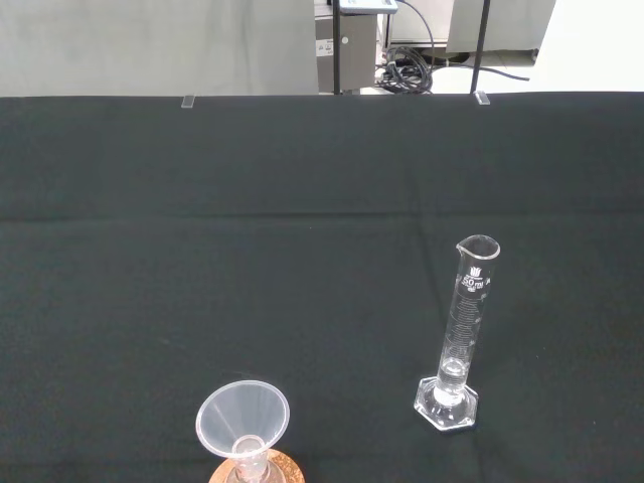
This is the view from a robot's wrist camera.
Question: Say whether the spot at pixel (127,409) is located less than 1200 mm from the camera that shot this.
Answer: yes

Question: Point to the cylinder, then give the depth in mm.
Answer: (462,333), 502 mm

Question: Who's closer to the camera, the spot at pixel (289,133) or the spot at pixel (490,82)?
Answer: the spot at pixel (289,133)

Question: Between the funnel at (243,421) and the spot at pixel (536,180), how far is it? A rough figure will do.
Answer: 593 mm

